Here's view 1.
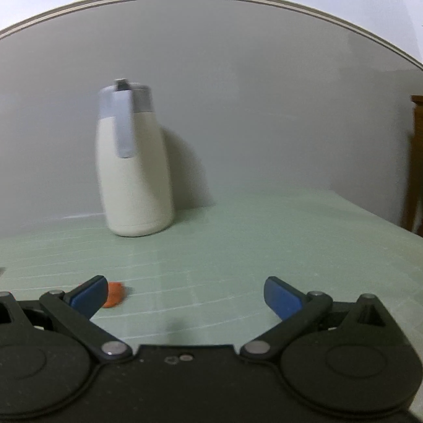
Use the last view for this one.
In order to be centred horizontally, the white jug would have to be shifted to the right.
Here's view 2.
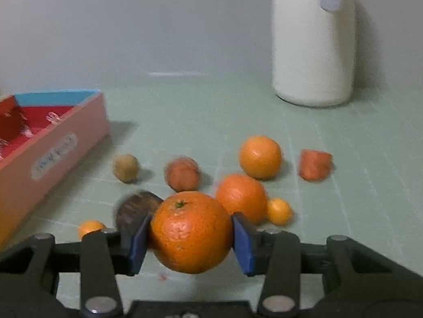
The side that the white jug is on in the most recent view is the right.
